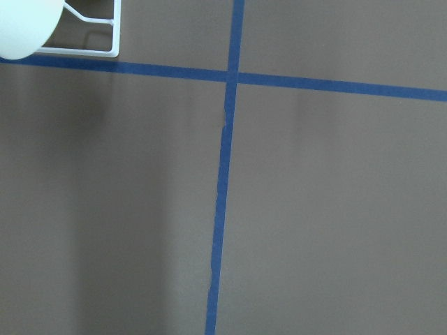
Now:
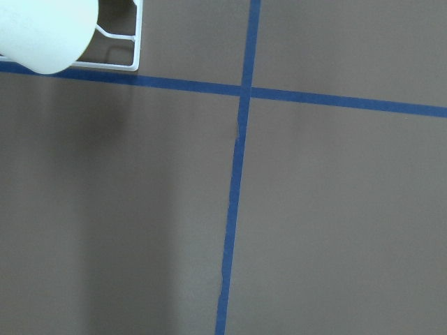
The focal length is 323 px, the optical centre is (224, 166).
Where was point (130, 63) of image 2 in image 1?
[109, 49]
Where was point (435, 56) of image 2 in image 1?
[431, 36]
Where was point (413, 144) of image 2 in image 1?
[409, 130]
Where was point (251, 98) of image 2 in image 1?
[238, 84]
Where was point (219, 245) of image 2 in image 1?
[208, 238]
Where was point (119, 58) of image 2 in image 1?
[98, 44]
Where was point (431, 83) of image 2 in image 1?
[428, 65]
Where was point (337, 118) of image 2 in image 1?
[329, 104]
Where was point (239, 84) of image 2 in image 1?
[225, 69]
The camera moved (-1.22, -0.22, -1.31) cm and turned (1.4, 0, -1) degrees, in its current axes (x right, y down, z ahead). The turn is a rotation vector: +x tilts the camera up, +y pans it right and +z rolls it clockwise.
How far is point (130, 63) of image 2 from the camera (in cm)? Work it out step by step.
In image 1: (109, 49)
Lens distortion: small
Without the rotation = (109, 49) rotated by (-1.4, 0, 1) degrees = (112, 56)
Disparity in x = 112 − 130 = -18 px
Pixels from centre = 112 − 224 = -112 px
Depth = (focal length × move right − pixels from centre × move ahead) / disparity = (323 × (-1.22) − (-112) × (-1.31)) / (-18) = (-394.06 − 146.72) / (-18) = -540.78 / (-18) = 30.0 cm
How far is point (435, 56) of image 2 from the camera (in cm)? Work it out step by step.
In image 1: (431, 36)
Lens distortion: small
Without the rotation = (431, 36) rotated by (-1.4, 0, 1) degrees = (431, 49)
Disparity in y = 49 − 56 = -7 px, too small to triangulate
Depth by eye ≈ 30.9 cm
